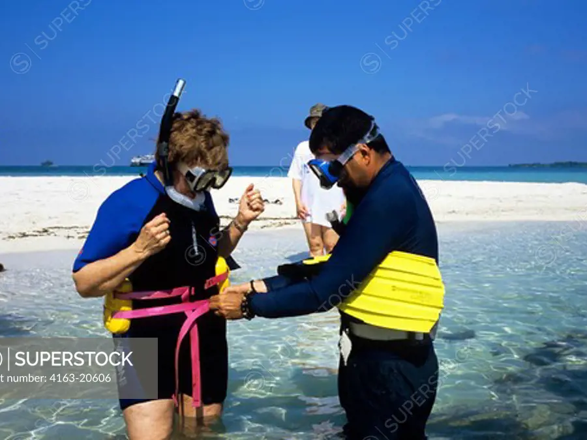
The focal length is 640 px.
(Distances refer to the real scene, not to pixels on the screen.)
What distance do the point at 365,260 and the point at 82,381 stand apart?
13.6ft

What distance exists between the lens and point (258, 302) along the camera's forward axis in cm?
296

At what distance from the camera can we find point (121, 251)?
322 cm

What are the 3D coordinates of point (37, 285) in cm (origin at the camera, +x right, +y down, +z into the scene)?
(-387, 99, 971)

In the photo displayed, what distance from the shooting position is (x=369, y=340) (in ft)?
9.66

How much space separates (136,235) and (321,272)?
43.3 inches

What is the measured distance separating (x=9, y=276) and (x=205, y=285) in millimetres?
7815

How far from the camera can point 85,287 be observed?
3.25 meters

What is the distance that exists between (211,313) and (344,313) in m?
1.01

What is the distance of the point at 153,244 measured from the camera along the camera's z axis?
3161mm

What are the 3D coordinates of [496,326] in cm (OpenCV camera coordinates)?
(239, 126, 751)

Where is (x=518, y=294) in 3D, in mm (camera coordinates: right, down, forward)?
(3229, 1068, 9126)

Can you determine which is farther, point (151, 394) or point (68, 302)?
point (68, 302)

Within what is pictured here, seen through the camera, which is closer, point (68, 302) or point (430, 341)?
point (430, 341)

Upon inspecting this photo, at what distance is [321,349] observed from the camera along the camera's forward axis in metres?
6.72

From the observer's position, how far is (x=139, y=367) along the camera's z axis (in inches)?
136

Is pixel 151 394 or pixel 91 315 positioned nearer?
pixel 151 394

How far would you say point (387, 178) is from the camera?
282 centimetres

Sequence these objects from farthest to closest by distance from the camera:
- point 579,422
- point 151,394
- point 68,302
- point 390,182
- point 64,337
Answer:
1. point 68,302
2. point 64,337
3. point 579,422
4. point 151,394
5. point 390,182

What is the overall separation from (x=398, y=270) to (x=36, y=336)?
18.2ft

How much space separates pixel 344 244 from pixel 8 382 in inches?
174

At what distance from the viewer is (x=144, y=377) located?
3471 millimetres

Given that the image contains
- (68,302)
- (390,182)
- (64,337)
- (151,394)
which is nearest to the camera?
(390,182)
